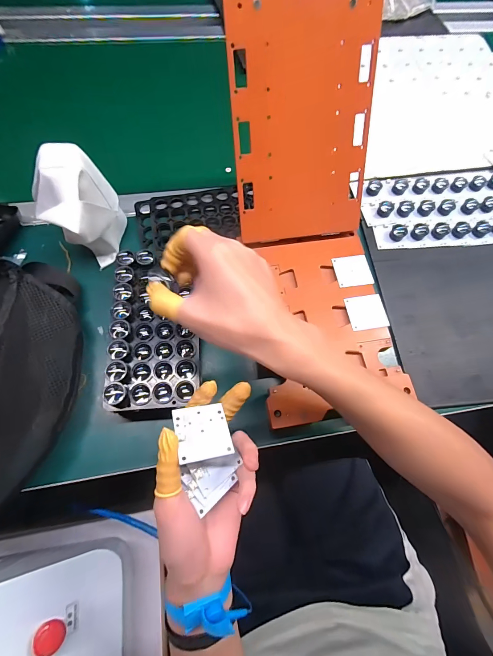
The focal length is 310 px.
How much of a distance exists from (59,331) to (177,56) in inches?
26.45

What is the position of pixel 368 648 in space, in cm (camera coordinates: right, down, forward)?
(14.6, 38.4, 37.0)

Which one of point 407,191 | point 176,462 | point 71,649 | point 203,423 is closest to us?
point 176,462

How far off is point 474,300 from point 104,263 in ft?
1.75

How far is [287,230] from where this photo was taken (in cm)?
40.1

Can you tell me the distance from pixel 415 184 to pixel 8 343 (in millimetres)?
607

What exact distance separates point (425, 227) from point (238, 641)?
55.3 cm

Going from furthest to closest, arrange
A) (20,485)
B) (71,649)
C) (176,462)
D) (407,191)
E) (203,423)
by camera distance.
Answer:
1. (407,191)
2. (71,649)
3. (20,485)
4. (203,423)
5. (176,462)

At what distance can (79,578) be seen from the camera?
14.90 inches

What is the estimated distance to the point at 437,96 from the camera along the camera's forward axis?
0.58 meters

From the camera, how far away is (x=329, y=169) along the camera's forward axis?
372mm

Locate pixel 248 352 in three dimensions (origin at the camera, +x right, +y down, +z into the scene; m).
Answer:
(0.001, 0.019, 0.237)

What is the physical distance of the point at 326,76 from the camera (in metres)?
0.32

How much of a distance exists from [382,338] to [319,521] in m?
0.28

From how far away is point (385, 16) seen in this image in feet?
2.07

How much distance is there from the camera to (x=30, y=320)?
35.9 centimetres

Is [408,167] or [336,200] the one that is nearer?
[336,200]

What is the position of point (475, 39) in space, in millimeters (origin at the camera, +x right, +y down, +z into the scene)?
(484, -608, 636)

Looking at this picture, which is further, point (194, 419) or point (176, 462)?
point (194, 419)

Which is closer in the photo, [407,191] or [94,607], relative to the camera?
[94,607]

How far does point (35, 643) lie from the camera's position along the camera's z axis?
32.5 cm

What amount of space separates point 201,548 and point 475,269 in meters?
0.51

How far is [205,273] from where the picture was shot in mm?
236
